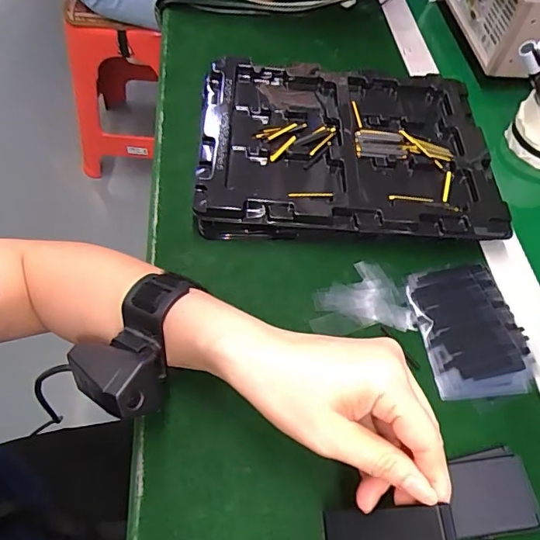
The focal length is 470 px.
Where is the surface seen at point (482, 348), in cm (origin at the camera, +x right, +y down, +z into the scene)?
(16.5, 6.1, 36.3)

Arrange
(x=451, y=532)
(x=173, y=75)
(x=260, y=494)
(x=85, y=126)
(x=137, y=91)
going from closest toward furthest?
(x=451, y=532), (x=260, y=494), (x=173, y=75), (x=85, y=126), (x=137, y=91)

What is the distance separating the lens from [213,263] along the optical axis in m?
0.386

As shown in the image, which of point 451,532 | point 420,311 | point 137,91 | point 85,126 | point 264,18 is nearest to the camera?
point 451,532

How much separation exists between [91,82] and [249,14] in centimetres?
73.7

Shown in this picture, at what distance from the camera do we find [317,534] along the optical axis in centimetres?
28.8

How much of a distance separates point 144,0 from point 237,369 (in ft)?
3.154

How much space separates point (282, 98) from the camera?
1.643 feet

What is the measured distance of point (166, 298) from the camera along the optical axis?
28.6 cm

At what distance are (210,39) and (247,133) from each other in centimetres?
17.9

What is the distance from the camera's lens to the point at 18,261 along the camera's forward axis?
34.2cm

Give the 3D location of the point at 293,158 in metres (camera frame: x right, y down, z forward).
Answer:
(0.022, -0.103, 0.430)

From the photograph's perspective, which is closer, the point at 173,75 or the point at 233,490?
the point at 233,490

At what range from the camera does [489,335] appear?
0.371 meters

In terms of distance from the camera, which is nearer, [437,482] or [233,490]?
[437,482]

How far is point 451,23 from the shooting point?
0.635 meters

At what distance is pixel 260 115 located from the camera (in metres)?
0.457

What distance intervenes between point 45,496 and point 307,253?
36.7cm

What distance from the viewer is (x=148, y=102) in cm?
149.6

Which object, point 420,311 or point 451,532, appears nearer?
point 451,532

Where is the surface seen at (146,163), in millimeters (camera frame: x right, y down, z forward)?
(-354, -305, 1332)

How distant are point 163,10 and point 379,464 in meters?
0.580

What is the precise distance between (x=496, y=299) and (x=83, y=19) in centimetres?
103.9
